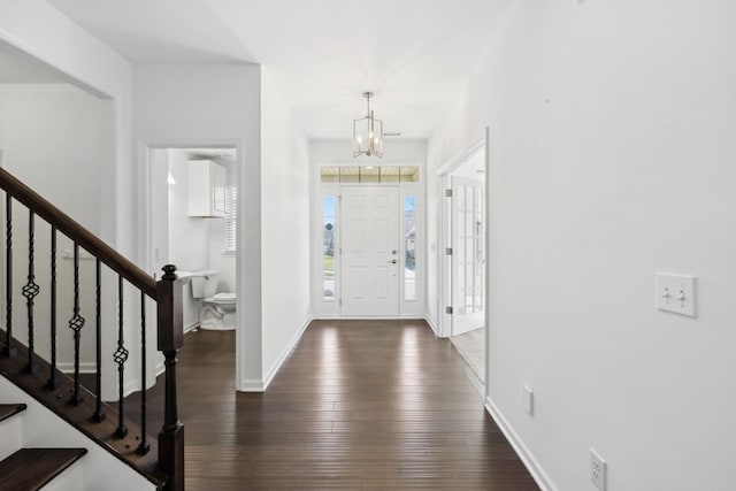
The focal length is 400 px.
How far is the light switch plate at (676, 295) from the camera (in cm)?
116.8
